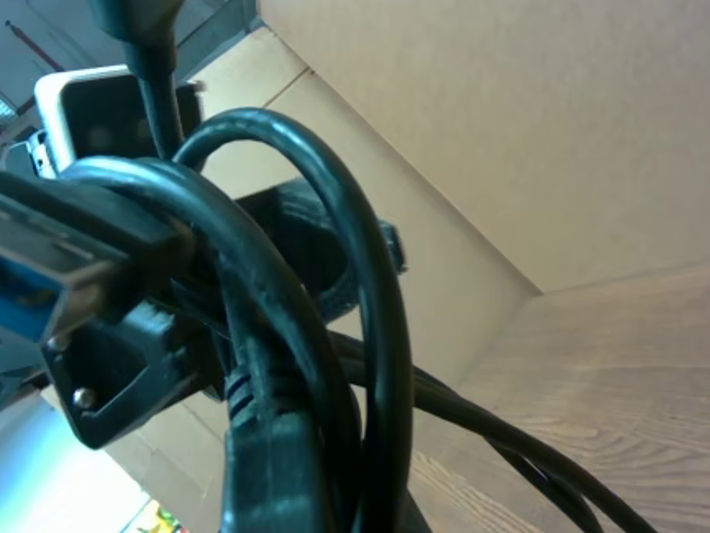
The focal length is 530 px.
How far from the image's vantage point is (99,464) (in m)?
3.438

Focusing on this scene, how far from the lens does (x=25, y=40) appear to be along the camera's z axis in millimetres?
2784

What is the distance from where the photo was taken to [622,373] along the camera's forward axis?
613 mm

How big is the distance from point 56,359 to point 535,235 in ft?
2.676

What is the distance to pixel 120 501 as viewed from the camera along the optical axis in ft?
11.242

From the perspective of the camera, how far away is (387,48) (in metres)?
0.787

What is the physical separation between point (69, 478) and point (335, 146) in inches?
133.40

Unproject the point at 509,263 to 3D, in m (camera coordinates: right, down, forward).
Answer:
(0.308, -0.006, 1.073)

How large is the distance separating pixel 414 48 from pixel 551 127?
0.222 metres

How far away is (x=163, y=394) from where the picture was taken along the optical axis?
15.3cm

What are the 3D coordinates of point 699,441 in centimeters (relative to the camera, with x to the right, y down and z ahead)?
(28.8, 14.7, 44.6)

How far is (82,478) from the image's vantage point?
341.9 centimetres

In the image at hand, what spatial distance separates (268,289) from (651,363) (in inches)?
23.81

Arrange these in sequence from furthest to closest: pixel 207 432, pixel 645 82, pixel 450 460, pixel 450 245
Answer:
pixel 450 245 → pixel 207 432 → pixel 450 460 → pixel 645 82

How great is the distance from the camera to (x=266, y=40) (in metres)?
1.092

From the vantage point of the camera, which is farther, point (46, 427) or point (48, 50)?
point (46, 427)

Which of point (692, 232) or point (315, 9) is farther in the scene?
point (315, 9)

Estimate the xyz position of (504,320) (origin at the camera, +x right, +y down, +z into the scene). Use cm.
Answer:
(29.4, 10.7, 105.5)

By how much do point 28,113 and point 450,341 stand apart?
2720 millimetres

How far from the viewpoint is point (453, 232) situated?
3.508 feet

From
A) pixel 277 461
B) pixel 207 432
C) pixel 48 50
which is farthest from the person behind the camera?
pixel 48 50

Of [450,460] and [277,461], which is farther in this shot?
[450,460]

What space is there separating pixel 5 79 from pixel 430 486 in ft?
10.171
